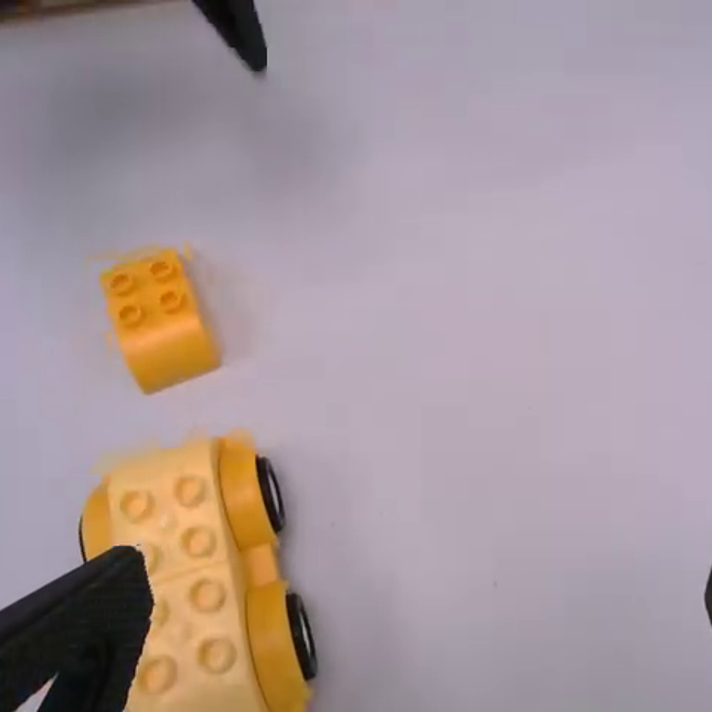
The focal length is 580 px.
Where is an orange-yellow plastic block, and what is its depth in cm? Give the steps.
Pixel: (165, 340)
Edge pixels: (133, 262), (182, 380)
Size in the image = sqrt((182 - 133)^2 + (380 - 262)^2) = 128 px
True size ≈ 5.3 cm
Distance = focal length * true size / size in the image = 580 * 5.3 / 128 = 24.0 cm
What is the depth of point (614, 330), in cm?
26.2
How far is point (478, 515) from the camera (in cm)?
22.1
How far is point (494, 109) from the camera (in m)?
0.33
